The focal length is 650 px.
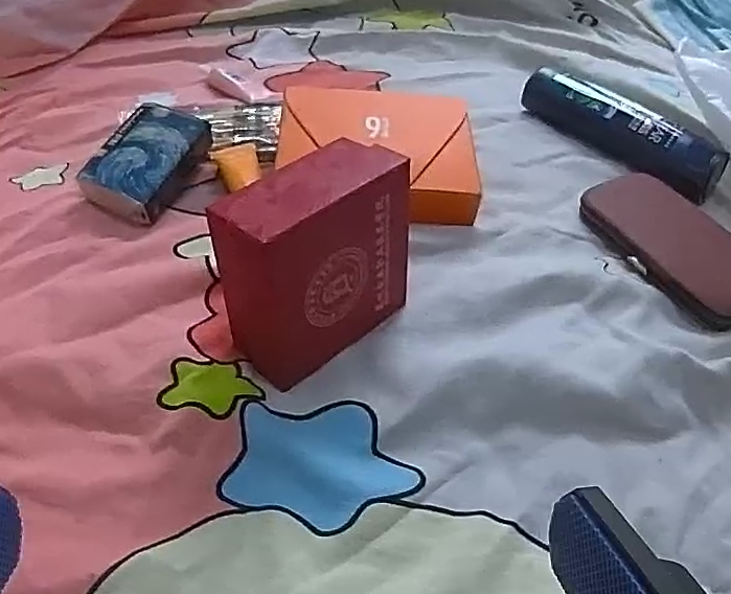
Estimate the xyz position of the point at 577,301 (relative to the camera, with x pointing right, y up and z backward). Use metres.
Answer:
(0.094, -0.002, -0.274)

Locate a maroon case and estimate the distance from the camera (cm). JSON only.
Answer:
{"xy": [678, 250], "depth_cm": 28.5}

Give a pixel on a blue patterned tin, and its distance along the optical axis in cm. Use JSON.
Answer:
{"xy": [144, 161], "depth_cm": 30.2}

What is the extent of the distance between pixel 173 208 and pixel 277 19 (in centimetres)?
27.0

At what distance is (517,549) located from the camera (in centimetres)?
19.7

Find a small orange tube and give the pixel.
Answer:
[236,166]

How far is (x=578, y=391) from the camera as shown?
0.237m

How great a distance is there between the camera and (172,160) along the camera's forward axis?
1.002 ft

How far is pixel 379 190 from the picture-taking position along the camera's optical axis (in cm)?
22.1

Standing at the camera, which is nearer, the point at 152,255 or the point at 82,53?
the point at 152,255

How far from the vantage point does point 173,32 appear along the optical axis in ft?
1.591

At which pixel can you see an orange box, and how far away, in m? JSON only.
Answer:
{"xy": [436, 157], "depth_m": 0.310}

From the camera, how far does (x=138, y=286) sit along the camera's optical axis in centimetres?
26.7

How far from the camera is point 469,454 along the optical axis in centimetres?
22.2

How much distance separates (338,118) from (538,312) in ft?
0.458

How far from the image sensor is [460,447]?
0.224m

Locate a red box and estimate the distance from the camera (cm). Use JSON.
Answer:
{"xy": [315, 260], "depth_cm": 21.3}

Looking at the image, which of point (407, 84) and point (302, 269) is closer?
point (302, 269)

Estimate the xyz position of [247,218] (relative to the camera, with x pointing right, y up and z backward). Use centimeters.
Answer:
(-3.7, 2.5, -20.1)

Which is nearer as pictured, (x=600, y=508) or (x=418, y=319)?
(x=600, y=508)

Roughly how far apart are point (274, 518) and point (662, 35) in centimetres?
56.1

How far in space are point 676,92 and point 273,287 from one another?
410mm

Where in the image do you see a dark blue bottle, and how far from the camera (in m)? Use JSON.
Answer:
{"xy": [623, 132], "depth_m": 0.350}
